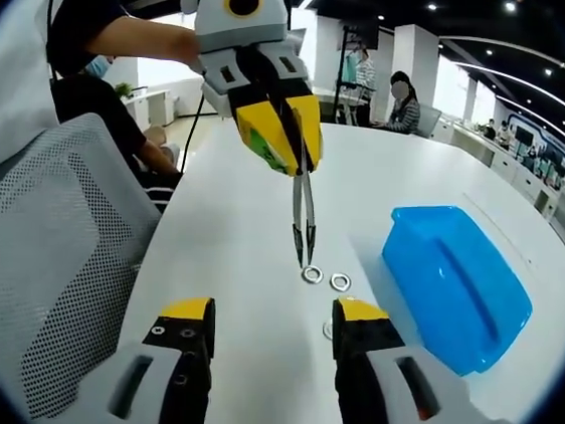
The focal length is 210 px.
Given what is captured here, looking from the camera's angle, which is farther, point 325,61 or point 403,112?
point 325,61

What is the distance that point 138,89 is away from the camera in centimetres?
289.1

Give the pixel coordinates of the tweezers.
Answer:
[302, 210]

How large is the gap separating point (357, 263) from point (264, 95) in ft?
0.550

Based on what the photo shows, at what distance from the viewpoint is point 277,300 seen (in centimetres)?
15.9

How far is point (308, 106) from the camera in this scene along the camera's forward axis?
0.117 meters

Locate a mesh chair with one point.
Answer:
(43, 221)

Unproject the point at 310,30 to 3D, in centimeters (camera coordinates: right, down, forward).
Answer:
(58.9, -359.7, 305.5)

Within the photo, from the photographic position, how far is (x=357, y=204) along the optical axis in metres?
0.280

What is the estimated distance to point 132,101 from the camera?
2138mm

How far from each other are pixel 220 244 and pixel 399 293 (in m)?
0.179

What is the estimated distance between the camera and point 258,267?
18.4 centimetres

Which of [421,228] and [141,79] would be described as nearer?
[421,228]

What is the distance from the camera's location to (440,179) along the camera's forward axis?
15.54 inches

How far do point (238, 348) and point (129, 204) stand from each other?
7.51 inches

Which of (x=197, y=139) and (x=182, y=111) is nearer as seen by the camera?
(x=197, y=139)

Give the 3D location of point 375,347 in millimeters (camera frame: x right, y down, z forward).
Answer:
(36, 51, 63)

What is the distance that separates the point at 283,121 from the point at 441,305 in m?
0.172

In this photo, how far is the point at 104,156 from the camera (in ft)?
0.534
